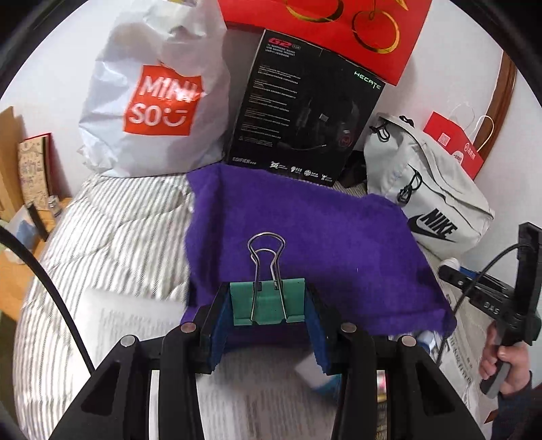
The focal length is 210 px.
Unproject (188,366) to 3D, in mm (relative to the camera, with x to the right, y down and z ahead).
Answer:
(-26, 43, 54)

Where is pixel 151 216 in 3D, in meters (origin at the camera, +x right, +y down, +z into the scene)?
(-0.137, -0.022, 0.218)

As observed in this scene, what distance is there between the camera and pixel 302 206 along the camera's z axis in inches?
11.50

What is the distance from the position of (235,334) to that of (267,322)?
0.202 ft

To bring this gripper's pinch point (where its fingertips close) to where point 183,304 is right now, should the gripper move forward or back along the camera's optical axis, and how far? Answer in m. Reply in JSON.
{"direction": "forward", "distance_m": 0.034}

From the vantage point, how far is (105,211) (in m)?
0.200

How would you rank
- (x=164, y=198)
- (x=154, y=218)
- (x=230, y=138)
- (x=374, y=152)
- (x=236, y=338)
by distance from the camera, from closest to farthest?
(x=236, y=338)
(x=154, y=218)
(x=164, y=198)
(x=230, y=138)
(x=374, y=152)

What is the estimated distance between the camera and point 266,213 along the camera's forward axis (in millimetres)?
267

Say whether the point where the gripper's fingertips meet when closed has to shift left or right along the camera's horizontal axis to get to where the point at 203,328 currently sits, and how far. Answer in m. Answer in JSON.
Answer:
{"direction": "left", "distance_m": 0.025}

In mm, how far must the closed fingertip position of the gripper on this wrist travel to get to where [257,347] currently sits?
67

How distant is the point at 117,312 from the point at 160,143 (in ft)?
0.639

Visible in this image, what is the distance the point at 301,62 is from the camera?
211 mm

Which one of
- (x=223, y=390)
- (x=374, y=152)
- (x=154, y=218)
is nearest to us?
(x=223, y=390)

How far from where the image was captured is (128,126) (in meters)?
0.180

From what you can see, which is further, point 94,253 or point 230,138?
point 230,138

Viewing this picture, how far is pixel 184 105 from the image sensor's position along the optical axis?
0.179m

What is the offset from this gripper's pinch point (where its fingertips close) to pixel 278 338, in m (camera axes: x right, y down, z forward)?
(0.010, 0.055, 0.034)

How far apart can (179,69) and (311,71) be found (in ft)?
0.600

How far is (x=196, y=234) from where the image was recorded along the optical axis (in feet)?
0.578

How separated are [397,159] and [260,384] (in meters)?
0.386

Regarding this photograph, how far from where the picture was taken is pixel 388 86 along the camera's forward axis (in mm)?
310

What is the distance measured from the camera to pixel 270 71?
0.726 feet

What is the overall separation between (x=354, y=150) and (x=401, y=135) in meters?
0.147

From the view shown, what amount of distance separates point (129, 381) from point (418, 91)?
24.67 inches

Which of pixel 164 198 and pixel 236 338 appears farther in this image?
pixel 164 198

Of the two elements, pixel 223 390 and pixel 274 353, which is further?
pixel 274 353

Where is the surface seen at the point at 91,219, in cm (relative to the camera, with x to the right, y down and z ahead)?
(-21.4, -2.0, 18.5)
